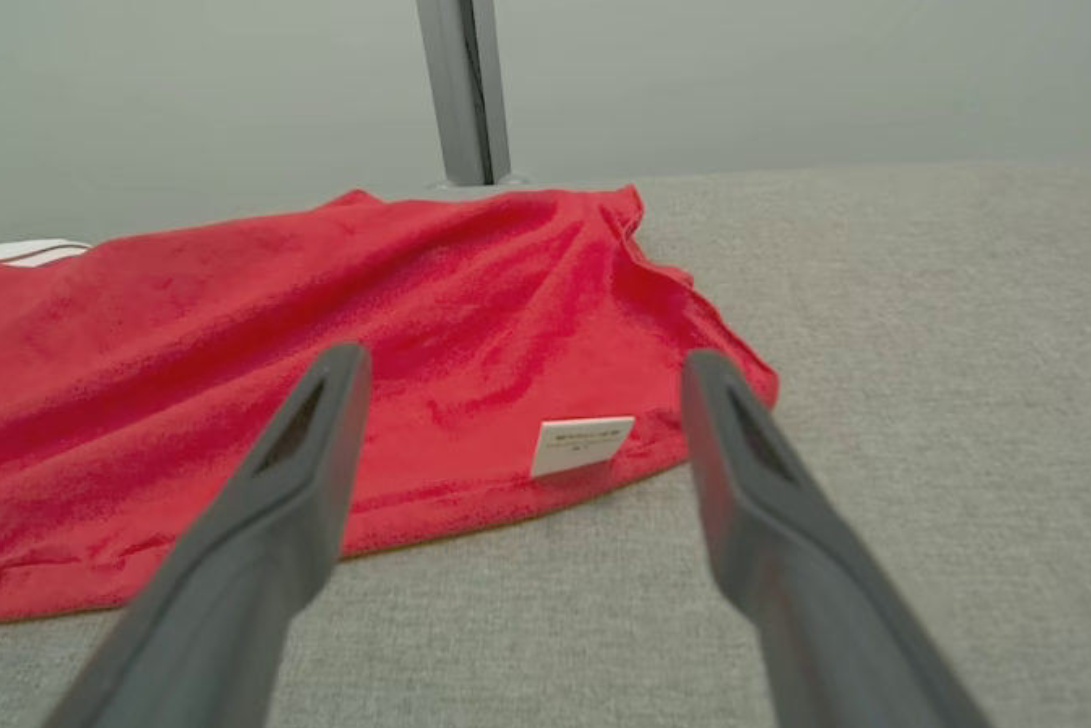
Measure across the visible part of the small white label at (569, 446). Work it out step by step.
Real size ≈ 2.4 cm
Endpoints: (535, 449), (621, 443)
Size in the image = √((621 − 535)² + (449 − 443)²) = 86 px
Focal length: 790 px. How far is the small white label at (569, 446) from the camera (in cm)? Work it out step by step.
Depth = focal length × real size ÷ size in the image = 790 × 2.4 ÷ 86 = 22.0 cm
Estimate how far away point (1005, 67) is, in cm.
64.9
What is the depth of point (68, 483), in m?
0.233
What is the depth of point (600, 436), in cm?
22.1
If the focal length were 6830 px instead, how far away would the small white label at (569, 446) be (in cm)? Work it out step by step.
Depth = focal length × real size ÷ size in the image = 6830 × 2.4 ÷ 86 = 190.6 cm
